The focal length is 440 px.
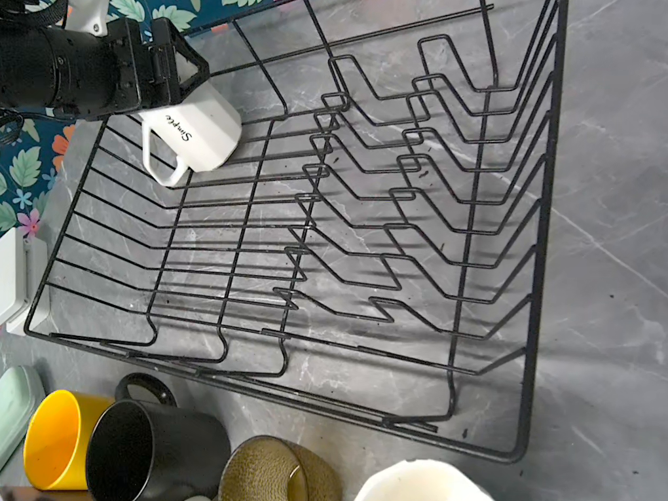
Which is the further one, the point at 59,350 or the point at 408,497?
the point at 59,350

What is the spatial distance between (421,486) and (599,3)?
0.39m

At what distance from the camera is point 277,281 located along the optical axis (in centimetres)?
43.9

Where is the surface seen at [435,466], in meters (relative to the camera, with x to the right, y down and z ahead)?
(0.051, 0.104, 0.226)

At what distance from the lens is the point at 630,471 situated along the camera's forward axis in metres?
0.28

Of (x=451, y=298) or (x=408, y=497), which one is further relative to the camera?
(x=451, y=298)

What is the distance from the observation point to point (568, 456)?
294mm

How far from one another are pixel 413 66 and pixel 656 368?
32.3 centimetres

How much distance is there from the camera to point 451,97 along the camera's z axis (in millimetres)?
435

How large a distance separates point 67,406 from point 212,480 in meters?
0.16

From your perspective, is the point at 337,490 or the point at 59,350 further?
the point at 59,350

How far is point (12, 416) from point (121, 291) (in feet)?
0.64

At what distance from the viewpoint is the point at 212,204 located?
0.51 metres

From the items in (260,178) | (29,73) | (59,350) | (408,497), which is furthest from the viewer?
(59,350)

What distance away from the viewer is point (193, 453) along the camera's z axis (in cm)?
34.6

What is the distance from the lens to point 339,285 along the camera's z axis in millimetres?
408

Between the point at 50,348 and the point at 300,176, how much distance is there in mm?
420

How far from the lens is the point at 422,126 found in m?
0.44

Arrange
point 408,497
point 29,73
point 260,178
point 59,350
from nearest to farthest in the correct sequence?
point 408,497, point 29,73, point 260,178, point 59,350

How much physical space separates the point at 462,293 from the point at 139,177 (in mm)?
477

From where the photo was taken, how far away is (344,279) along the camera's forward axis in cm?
40.9

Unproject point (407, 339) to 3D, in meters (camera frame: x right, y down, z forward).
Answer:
(0.058, 0.069, 0.364)

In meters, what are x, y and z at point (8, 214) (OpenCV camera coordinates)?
(-0.582, -0.060, 0.725)
